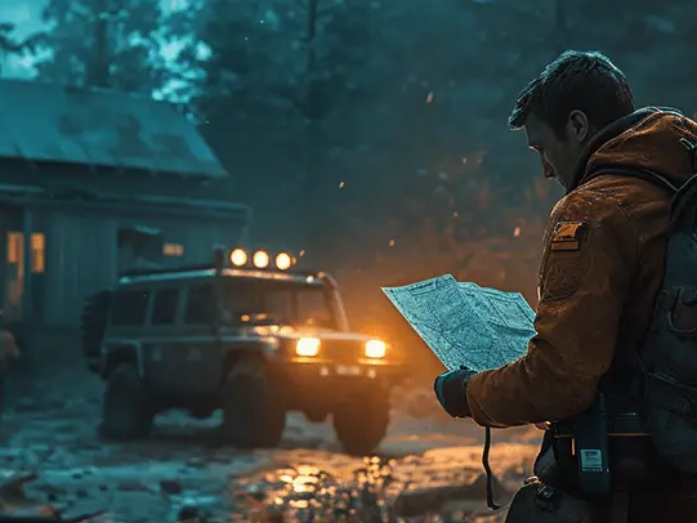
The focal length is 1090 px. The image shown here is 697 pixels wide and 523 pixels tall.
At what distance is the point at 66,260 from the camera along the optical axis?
11577 millimetres

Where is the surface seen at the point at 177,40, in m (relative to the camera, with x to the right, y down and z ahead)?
(-2.00, -2.58, 12.64)

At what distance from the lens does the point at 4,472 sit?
9861 millimetres

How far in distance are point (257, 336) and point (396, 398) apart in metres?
2.16

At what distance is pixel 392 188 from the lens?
12902 mm

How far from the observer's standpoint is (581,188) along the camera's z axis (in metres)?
1.83

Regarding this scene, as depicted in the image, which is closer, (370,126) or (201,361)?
(201,361)

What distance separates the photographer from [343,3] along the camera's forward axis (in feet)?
43.8

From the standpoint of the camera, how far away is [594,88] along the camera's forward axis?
1.93 metres

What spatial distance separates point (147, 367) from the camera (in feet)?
30.5

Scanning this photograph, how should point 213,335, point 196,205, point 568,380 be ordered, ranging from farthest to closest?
1. point 196,205
2. point 213,335
3. point 568,380

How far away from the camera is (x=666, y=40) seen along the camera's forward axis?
13967 mm

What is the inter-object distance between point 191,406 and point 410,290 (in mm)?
7029

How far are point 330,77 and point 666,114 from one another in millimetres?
11409

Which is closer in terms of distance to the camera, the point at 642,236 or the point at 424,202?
the point at 642,236

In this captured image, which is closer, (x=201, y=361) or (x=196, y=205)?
(x=201, y=361)

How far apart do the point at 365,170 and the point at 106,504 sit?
17.9 feet

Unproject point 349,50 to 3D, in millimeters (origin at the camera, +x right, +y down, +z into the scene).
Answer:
(13, -2565, 13248)

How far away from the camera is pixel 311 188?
40.7 feet

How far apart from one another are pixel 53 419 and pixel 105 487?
4.53 ft

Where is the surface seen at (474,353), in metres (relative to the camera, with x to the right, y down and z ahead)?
(0.24, 0.17, 2.05)

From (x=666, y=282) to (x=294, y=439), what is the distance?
7483mm

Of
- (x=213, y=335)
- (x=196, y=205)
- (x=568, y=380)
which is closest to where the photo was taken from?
(x=568, y=380)
